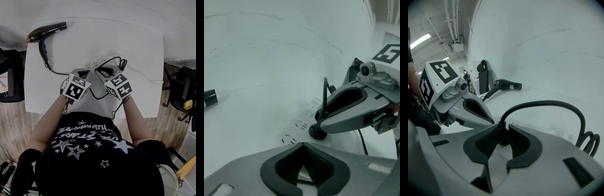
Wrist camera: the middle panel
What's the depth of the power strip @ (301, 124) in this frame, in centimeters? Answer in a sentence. Looking through the camera, the power strip @ (301, 124) is about 15.0 centimeters away.
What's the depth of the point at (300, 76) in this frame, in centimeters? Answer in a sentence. Looking through the camera, the point at (300, 76) is about 47.6 centimeters away.
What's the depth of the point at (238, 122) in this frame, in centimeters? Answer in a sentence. Looking through the camera, the point at (238, 122) is about 14.3 centimeters away.
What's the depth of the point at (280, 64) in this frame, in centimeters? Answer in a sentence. Looking through the camera, the point at (280, 64) is about 35.5 centimeters away.
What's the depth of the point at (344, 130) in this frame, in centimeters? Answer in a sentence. Looking through the camera, the point at (344, 130) is about 8.7 centimeters away.
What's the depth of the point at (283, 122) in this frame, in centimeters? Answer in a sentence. Looking through the camera, the point at (283, 122) is about 17.6 centimeters away.
